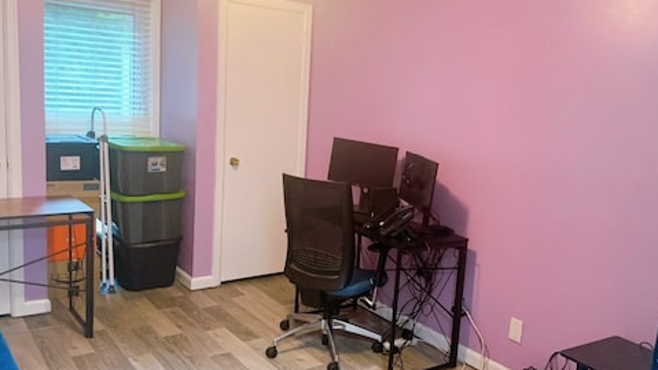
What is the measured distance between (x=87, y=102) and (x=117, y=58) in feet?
1.37

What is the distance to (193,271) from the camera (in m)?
4.23

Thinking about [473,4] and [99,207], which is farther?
[99,207]

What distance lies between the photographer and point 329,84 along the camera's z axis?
4279mm

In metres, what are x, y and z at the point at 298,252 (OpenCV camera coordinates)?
(-0.17, 0.38, 3.22)

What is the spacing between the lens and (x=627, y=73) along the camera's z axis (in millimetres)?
2408

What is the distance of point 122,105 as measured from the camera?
457 centimetres

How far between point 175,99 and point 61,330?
6.05 ft

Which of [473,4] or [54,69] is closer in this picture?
[473,4]

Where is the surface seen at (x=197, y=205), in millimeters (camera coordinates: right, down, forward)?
(-964, 150, 4174)

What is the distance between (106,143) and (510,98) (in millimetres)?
2730

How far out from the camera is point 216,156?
4.16 metres

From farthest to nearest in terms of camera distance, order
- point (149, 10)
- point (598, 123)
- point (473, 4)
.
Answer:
point (149, 10) > point (473, 4) > point (598, 123)

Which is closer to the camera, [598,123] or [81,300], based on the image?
[598,123]

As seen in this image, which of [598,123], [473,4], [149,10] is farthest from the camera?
[149,10]

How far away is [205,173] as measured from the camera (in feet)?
13.6

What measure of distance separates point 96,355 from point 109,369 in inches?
7.4

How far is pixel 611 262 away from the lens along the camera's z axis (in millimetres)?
2514

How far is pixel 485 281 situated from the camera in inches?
124

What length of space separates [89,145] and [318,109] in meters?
1.68

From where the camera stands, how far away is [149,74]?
181 inches

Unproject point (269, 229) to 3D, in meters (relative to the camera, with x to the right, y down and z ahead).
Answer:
(-0.47, 0.35, 4.50)

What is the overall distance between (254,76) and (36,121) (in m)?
1.48
